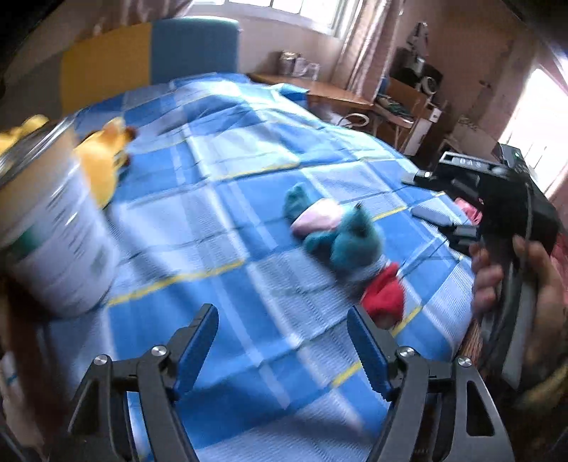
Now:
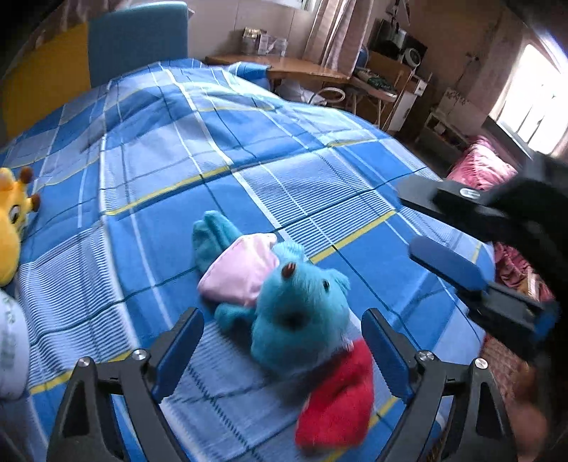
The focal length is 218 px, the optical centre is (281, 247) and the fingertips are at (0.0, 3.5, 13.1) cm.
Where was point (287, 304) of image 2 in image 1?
[359, 223]
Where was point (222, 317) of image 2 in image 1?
[311, 240]
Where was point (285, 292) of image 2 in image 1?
[358, 215]
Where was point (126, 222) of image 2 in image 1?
[225, 186]
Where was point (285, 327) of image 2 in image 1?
[357, 236]
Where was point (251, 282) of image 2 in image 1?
[333, 219]
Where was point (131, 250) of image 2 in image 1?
[235, 203]
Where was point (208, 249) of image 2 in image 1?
[299, 204]
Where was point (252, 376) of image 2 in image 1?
[329, 278]
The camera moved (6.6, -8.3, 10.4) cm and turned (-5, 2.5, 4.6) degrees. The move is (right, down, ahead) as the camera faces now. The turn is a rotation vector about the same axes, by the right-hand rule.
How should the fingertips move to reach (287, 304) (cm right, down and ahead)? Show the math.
Match in image 1: (359, 223)
Lens distortion: small
With the camera's turn undone = (359, 223) rotated by (5, -2.5, -4.6) degrees = (347, 198)
Disparity in y = 198 - 304 = -106 px
Pixels from centre = 198 - 247 = -49 px
Depth = (focal length * move down - pixels from centre * move ahead) / disparity = (218 * (-8.3) - (-49) * 10.4) / (-106) = (-1809.4 - (-509.6)) / (-106) = -1299.8 / (-106) = 12.3 cm
Right of the camera = (x - centre x) * depth / focal length = (287 - 281) * 12.3 / 218 = 0.3 cm
Down from the camera = (y - centre y) * depth / focal length = (304 - 247) * 12.3 / 218 = 3.2 cm
From the fingertips = (right, down, depth) - fingertips = (0.3, 3.2, 12.3) - (0.0, 3.5, 13.1) = (0.3, -0.3, -0.8) cm
Between the fingers? yes
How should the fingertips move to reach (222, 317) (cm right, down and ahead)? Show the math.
Match in image 1: (311, 240)
Lens distortion: small
With the camera's turn undone = (311, 240) rotated by (5, -2.5, -4.6) degrees = (300, 219)
Disparity in y = 219 - 317 = -98 px
Pixels from centre = 219 - 247 = -28 px
Depth = (focal length * move down - pixels from centre * move ahead) / disparity = (218 * (-8.3) - (-28) * 10.4) / (-98) = (-1809.4 - (-291.2)) / (-98) = -1518.2 / (-98) = 15.5 cm
Right of the camera ~ -4.5 cm
Down from the camera ~ 5.3 cm
From the fingertips = (right, down, depth) - fingertips = (-4.5, 5.3, 15.5) - (0.0, 3.5, 13.1) = (-4.5, 1.8, 2.4) cm
Between the fingers? no
